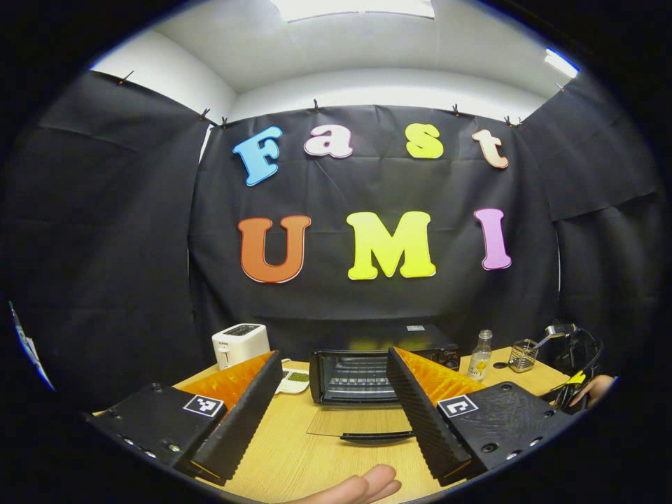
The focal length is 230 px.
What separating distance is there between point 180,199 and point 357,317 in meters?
0.924

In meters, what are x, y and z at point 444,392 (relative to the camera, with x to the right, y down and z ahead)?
(0.050, 0.074, 0.075)

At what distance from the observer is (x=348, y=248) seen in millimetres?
828

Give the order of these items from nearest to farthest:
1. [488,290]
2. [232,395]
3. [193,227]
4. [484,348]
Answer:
[232,395], [484,348], [488,290], [193,227]

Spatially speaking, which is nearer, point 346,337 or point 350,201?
point 346,337

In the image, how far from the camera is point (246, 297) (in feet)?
2.705

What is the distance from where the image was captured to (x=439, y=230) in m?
0.810

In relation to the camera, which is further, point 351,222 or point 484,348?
point 351,222

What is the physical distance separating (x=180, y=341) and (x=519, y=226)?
5.084 ft

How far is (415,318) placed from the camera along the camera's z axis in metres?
0.749

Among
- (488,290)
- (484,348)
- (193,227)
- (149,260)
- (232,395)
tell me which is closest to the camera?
(232,395)

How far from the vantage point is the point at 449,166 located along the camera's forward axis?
2.772 ft

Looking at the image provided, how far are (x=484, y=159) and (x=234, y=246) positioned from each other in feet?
4.021

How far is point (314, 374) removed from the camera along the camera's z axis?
0.425 m

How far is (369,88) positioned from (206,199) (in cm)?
129.2

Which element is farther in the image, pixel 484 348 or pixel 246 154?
pixel 246 154

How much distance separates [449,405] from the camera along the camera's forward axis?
0.195ft

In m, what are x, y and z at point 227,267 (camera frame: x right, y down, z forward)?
(-0.444, 0.069, 0.842)

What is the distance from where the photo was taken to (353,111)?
3.147 feet

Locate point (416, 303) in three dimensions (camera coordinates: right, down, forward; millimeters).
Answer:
(295, 213, 760)

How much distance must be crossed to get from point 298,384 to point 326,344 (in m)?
0.205

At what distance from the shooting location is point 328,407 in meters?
0.424

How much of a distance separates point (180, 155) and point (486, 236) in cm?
140.2
